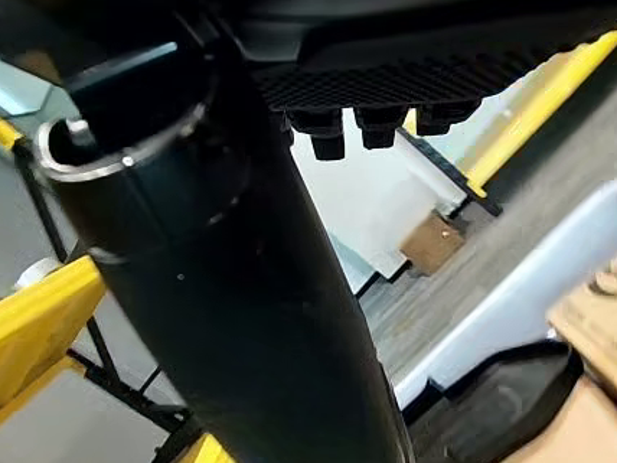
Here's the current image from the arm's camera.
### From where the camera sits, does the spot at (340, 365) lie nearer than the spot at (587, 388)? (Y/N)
Y

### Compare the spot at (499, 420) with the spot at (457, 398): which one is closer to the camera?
spot at (499, 420)

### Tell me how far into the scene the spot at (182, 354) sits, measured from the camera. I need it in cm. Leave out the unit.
6.2

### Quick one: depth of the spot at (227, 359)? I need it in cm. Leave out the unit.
6.2

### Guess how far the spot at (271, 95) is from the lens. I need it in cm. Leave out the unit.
7.0

